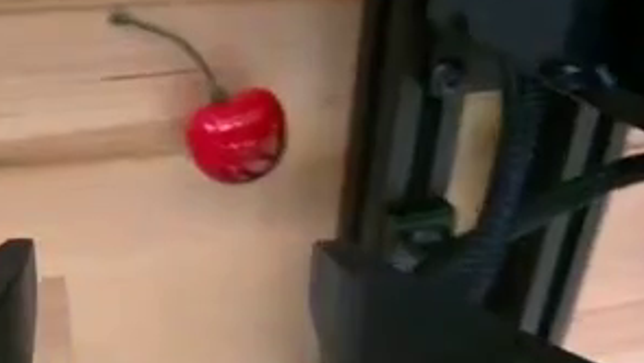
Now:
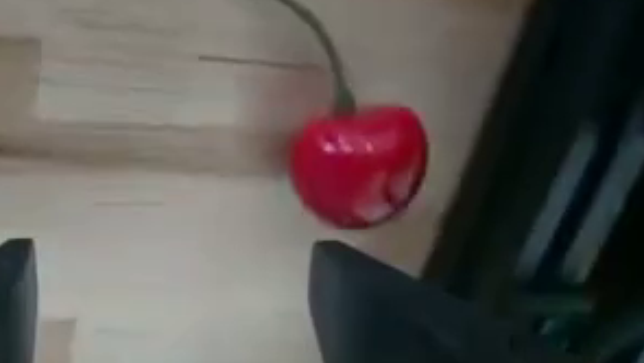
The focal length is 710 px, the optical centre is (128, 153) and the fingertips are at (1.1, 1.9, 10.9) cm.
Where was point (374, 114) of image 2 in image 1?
[240, 98]
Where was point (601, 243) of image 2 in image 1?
[449, 167]
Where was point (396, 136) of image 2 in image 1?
[258, 111]
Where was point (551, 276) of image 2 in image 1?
[419, 200]
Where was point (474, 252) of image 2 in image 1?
[362, 192]
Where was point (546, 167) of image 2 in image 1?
[389, 115]
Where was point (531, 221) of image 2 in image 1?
[388, 158]
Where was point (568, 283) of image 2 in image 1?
[433, 202]
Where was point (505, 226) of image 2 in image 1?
[376, 165]
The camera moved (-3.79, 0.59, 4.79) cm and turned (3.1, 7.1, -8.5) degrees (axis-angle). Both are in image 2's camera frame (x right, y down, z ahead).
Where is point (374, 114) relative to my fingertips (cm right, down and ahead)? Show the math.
Match in image 1: (240, 98)
Lens distortion: small
With the camera's turn undone = (240, 98) rotated by (-3.1, -7.1, 8.5) degrees = (155, 147)
Shift in x = 155 − 374 = -219 px
Pixels from centre = 155 − 128 = 27 px
Depth = (focal length × move right − pixels from centre × move ahead) / shift = (710 × (-3.79) − 27 × 4.79) / (-219) = (-2690.9 − 129.33) / (-219) = -2820.23 / (-219) = 12.9 cm
Right of the camera = (x − centre x) × depth / focal length = (374 − 128) × 12.9 / 710 = 4.5 cm
Down from the camera = (y − centre y) × depth / focal length = (114 − 153) × 12.9 / 710 = -0.7 cm
Offset = (right, down, depth) − fingertips = (4.5, -0.7, 12.9) − (1.1, 1.9, 10.9) = (3.4, -2.6, 2.0) cm
Between the fingers? no
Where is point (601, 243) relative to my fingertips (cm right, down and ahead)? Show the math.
Match in image 1: (449, 167)
Lens distortion: small
With the camera's turn undone = (449, 167) rotated by (-3.1, -7.1, 8.5) degrees = (341, 243)
Shift in x = 341 − 601 = -260 px
Pixels from centre = 341 − 128 = 213 px
Depth = (focal length × move right − pixels from centre × move ahead) / shift = (710 × (-3.79) − 213 × 4.79) / (-260) = (-2690.9 − 1020.27) / (-260) = -3711.17 / (-260) = 14.3 cm
Right of the camera ≈ 9.7 cm
Down from the camera ≈ 1.8 cm
Offset = (right, down, depth) − fingertips = (9.7, 1.8, 14.3) − (1.1, 1.9, 10.9) = (8.6, -0.1, 3.4) cm
Between the fingers? no
